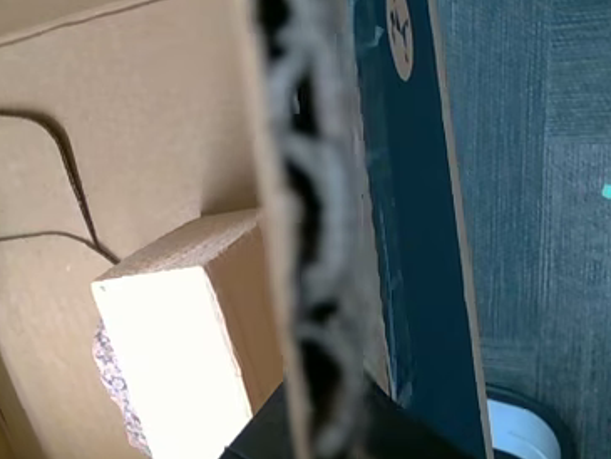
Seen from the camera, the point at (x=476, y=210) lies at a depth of 31.6 cm.
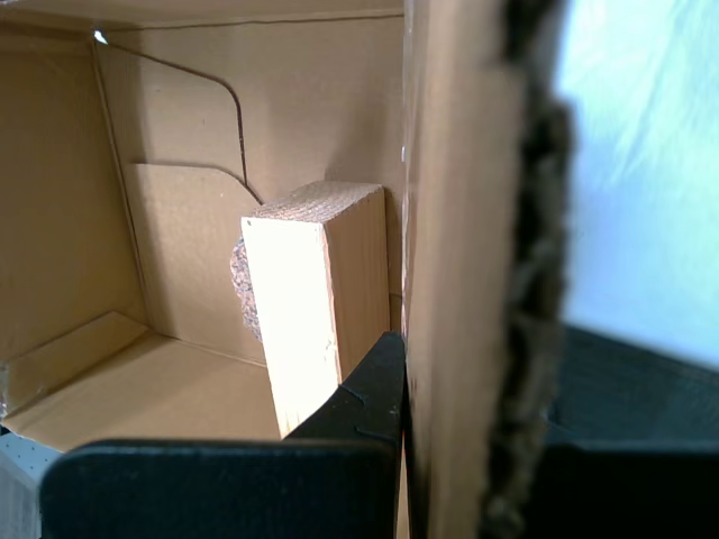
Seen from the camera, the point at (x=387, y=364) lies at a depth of 8.5 cm.
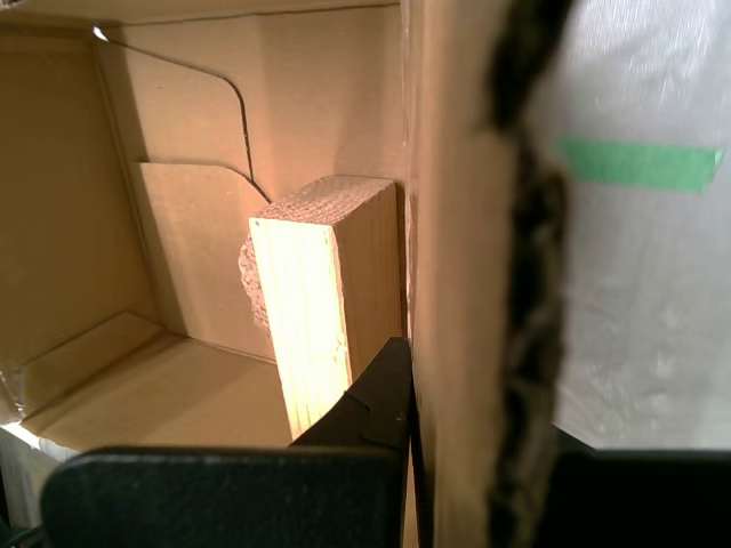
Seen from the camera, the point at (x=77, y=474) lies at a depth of 3.5 cm.
